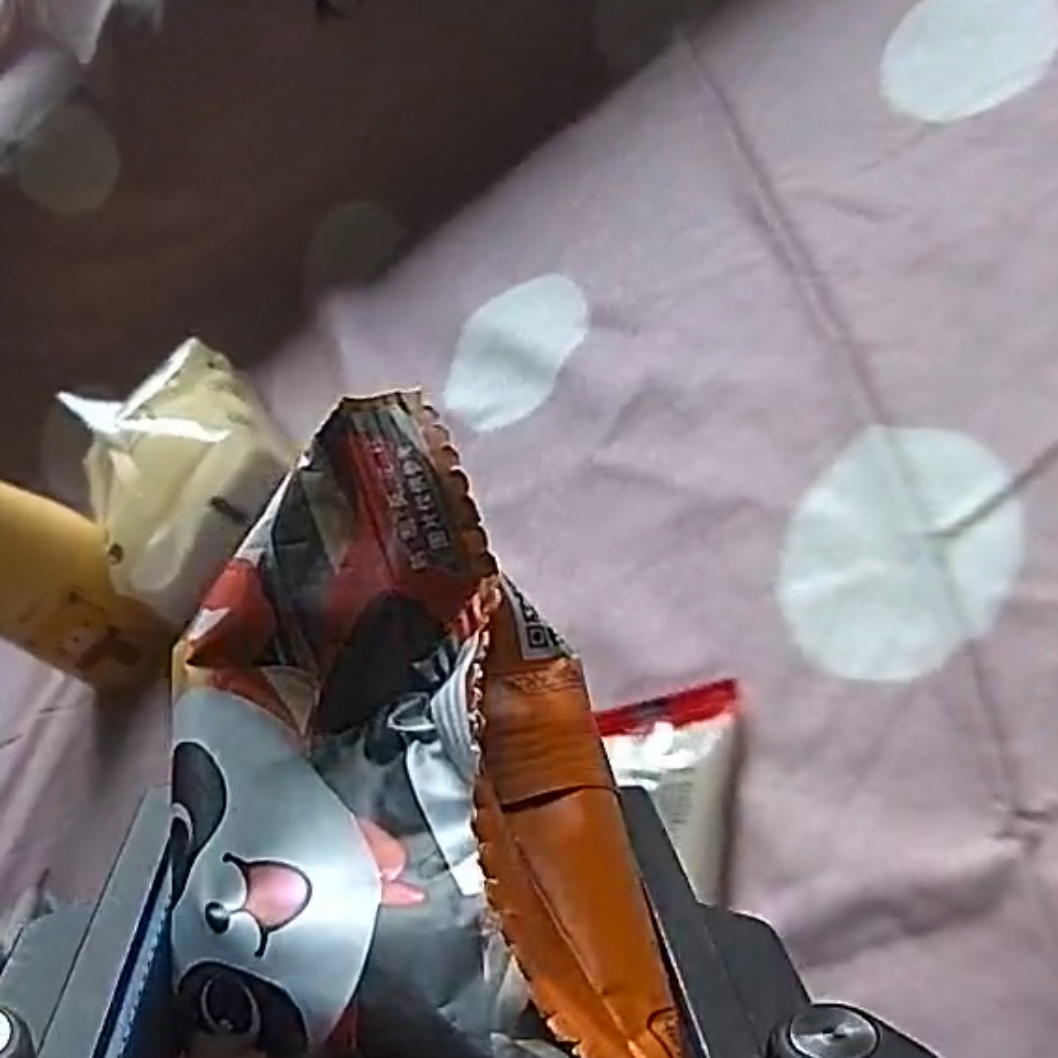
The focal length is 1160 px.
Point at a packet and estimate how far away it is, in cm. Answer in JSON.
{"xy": [408, 900], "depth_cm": 8.7}
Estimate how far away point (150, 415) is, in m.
0.496
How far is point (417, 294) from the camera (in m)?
0.504
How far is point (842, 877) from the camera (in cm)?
23.0
